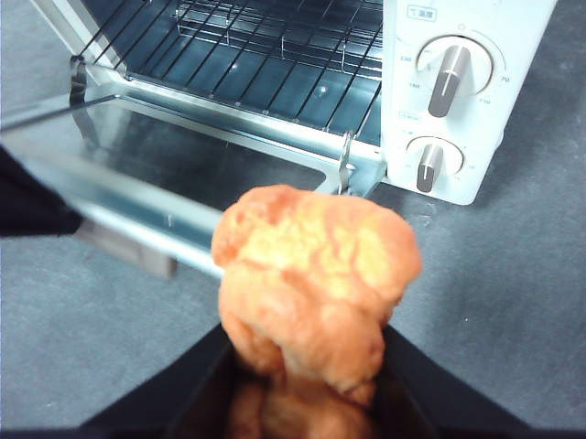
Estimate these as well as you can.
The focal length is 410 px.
Between the point at (66, 356) and the bread at pixel (315, 274), which is at greater depth?
point at (66, 356)

the point at (118, 384) vs the point at (336, 307), which is further away
point at (118, 384)

What depth does the camera see the point at (95, 360) at in cm?
32.4

